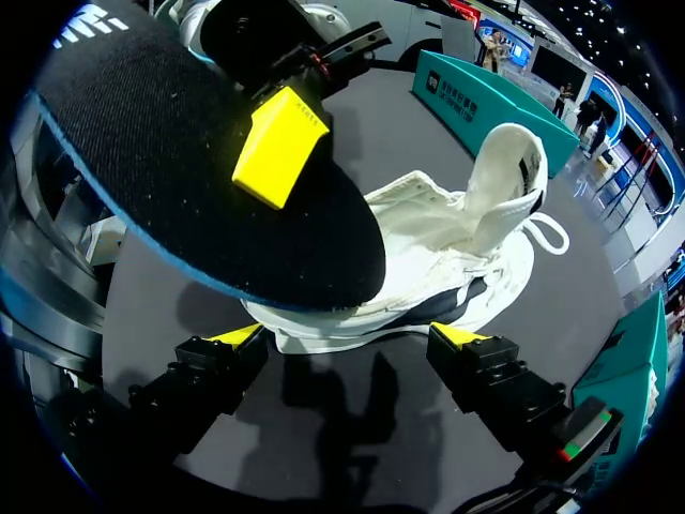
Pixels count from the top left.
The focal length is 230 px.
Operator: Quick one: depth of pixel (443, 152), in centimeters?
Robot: Its depth is about 35.4 centimeters.
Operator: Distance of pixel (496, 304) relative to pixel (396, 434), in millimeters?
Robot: About 147 millimeters apart.
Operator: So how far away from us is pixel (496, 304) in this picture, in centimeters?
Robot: Depth: 17.1 centimeters.
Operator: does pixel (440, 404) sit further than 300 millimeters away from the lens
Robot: No.
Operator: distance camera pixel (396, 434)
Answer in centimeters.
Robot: I'd estimate 14.4 centimeters.
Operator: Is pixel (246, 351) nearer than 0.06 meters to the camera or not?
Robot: No.
